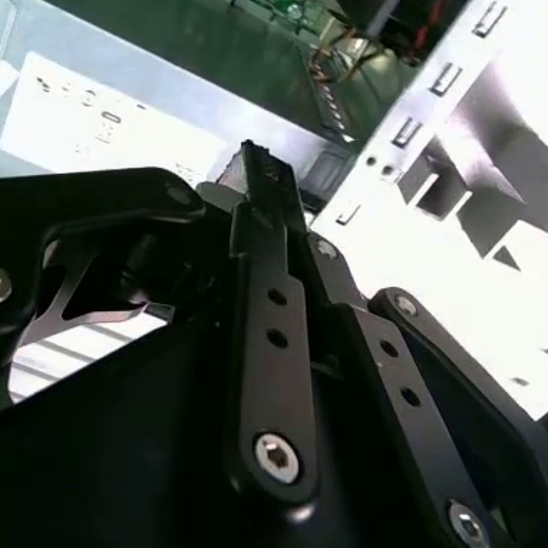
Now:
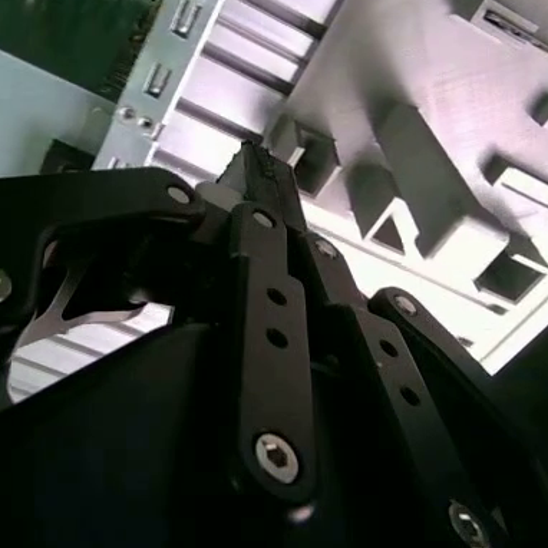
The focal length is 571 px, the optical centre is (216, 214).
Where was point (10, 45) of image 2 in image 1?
[247, 93]
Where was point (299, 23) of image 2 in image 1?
hidden
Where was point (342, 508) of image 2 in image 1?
on the gripper
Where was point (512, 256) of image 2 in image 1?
out of view
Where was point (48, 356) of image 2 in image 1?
hidden
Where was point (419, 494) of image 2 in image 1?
on the gripper
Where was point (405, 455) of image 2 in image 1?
on the gripper
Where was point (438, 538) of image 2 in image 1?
on the gripper
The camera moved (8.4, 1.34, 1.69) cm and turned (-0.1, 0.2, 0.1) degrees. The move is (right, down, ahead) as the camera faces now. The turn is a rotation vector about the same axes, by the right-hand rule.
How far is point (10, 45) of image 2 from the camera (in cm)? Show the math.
In image 1: (247, 93)
Lens distortion: small
Corrected for the turn = (247, 93) rotated by (0.1, -0.2, -0.1) degrees = (245, 92)
Parallax in x = 245 − 10 = 235 px
Pixels from centre = 245 − 216 = 29 px
Depth = (focal length × move right − pixels from centre × move ahead) ÷ parallax = (571 × 8.4 − 29 × 1.69) ÷ 235 = (4796.4 − 49.01) ÷ 235 = 4747.39 ÷ 235 = 20.2 cm
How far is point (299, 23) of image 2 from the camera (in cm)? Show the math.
In image 1: hidden, so can't triangulate
Estimated depth ≈ 33.8 cm
